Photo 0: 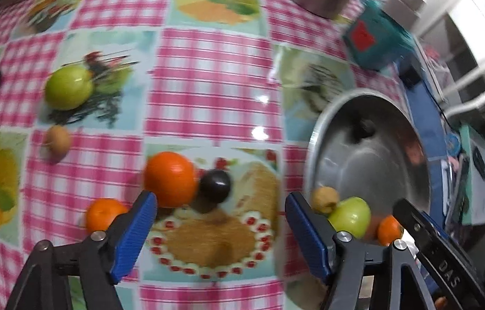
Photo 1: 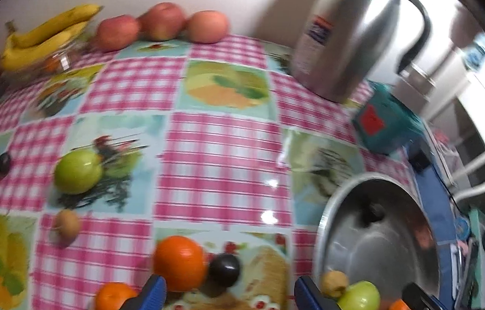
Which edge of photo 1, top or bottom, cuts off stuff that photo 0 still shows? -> Bottom.
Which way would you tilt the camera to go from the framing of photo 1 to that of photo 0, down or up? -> Down.
